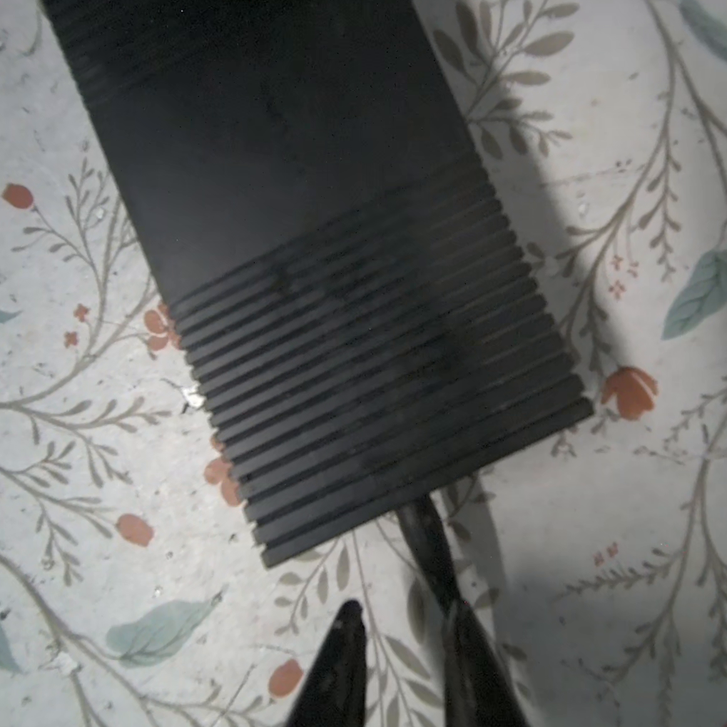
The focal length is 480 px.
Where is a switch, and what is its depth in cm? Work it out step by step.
Pixel: (309, 232)
Edges: (143, 251), (467, 123)
Apparent span = √((467 - 143)² + (251 - 123)²) = 348 px
Real span ≈ 6.6 cm
Distance = focal length × real span / apparent span = 480 × 6.6 / 348 = 9.1 cm
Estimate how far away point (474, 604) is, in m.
0.11
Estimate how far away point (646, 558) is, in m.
0.11
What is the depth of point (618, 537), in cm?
11.0
